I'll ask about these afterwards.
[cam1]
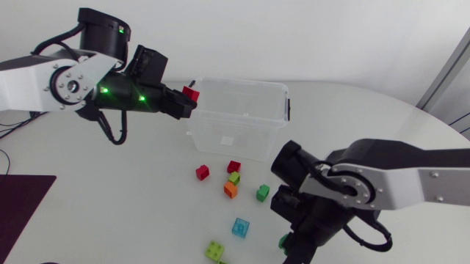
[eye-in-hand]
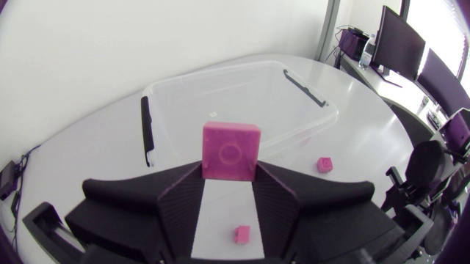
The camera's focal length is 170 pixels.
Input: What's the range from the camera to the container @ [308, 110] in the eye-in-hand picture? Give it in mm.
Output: 292 mm
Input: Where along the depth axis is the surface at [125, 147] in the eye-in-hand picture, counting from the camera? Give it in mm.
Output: 370 mm
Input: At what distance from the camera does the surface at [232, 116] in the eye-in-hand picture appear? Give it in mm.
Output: 368 mm
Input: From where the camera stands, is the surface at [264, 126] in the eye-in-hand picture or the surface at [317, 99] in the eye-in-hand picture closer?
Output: the surface at [317, 99] in the eye-in-hand picture
